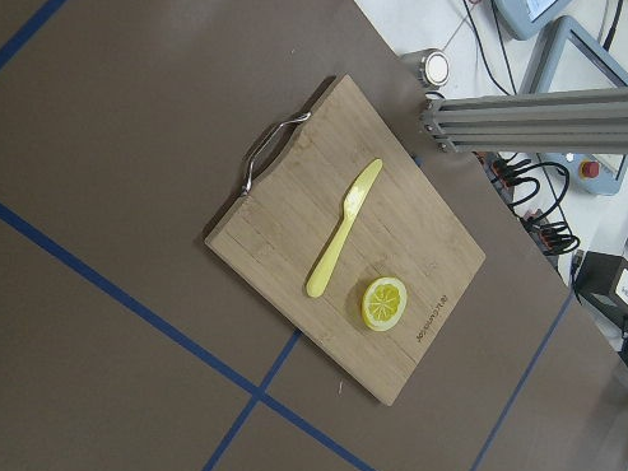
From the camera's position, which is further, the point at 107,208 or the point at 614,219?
the point at 614,219

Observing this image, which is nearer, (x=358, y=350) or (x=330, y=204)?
(x=330, y=204)

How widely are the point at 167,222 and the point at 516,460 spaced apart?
67.9 centimetres

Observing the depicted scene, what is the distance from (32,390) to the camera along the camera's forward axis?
1.689ft

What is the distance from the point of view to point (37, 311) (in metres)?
0.51

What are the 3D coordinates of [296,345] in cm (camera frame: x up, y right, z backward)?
(-12.3, -2.0, -66.7)

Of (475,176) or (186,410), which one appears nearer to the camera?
(186,410)

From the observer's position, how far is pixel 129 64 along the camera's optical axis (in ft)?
1.71

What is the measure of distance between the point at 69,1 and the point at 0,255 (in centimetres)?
22.1

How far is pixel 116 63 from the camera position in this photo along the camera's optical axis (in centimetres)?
51.6

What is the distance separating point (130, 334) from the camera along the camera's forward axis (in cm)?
55.7

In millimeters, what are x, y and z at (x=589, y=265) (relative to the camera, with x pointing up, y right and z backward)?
(-56, 516, -1133)

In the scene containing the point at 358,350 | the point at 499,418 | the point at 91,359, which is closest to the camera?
the point at 91,359

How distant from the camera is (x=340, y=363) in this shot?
2.267 feet

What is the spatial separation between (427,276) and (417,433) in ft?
0.71

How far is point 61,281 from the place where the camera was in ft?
1.69

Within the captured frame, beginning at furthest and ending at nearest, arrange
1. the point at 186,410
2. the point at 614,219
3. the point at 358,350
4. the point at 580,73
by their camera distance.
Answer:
the point at 614,219 → the point at 580,73 → the point at 358,350 → the point at 186,410

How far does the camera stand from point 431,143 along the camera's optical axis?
2.425 feet

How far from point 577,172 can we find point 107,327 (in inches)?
33.42

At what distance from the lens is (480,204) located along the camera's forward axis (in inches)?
31.79

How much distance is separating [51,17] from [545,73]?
0.77 meters

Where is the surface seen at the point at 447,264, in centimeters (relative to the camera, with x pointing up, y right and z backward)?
(-3.7, 17.1, -76.7)

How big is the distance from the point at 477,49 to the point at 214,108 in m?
0.51
